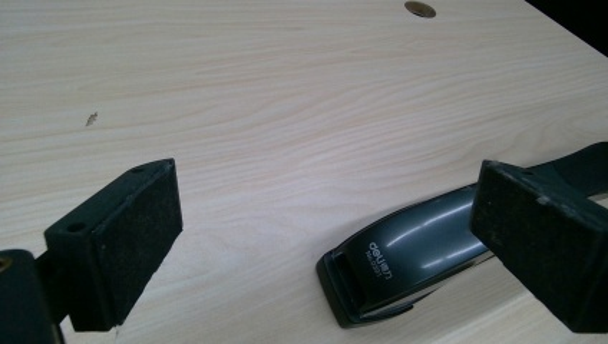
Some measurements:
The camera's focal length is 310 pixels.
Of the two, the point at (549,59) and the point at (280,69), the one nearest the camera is the point at (280,69).
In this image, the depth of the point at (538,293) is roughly 7.4 cm.
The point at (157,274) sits 19.2 cm from the camera.
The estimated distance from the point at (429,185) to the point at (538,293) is 20.2 cm.
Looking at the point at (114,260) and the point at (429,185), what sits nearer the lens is the point at (114,260).
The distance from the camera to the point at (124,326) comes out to 17.3 cm.
